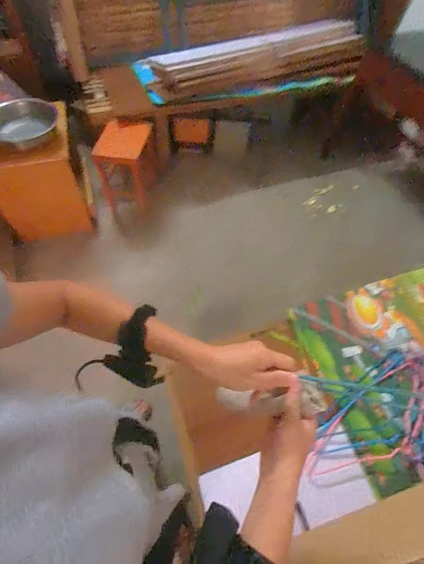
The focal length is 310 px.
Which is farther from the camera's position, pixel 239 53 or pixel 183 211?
pixel 183 211

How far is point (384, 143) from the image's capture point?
2103 millimetres

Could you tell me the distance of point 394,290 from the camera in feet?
3.411

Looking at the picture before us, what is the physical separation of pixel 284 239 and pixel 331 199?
1.423 feet

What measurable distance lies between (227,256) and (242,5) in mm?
1581

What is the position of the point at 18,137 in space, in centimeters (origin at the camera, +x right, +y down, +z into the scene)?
(-89.5, -67.3, 133.8)

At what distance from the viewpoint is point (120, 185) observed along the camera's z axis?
73.45 inches

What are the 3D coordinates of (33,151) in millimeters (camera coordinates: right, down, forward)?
(-867, -636, 1413)

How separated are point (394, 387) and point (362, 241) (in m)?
1.429

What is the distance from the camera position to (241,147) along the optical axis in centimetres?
204.3

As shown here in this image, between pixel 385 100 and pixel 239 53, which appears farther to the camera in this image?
pixel 385 100

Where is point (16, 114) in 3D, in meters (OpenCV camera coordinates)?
(-0.937, -0.806, 1.383)

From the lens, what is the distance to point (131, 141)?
163.3cm

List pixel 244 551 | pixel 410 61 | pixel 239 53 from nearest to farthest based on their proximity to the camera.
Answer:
pixel 244 551
pixel 239 53
pixel 410 61

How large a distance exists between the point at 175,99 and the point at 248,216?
887mm

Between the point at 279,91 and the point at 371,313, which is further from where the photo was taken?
the point at 279,91

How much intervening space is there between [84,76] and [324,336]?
2.105 meters

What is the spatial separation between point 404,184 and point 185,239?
1487mm

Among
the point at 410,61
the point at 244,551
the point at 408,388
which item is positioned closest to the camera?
the point at 244,551

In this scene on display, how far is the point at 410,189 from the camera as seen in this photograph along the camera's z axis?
1.984 metres

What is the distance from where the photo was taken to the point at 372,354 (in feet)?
3.057

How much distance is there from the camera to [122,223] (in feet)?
6.645

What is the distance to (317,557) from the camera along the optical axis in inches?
21.13
